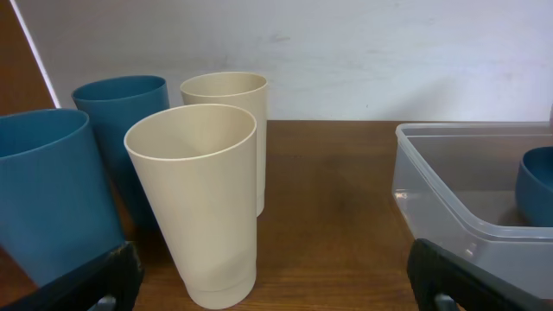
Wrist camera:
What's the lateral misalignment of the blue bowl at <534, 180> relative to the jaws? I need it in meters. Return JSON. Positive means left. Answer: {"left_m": -0.266}
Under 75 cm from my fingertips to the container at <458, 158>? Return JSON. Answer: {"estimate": true}
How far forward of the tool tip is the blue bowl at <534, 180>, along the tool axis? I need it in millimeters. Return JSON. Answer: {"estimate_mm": 177}
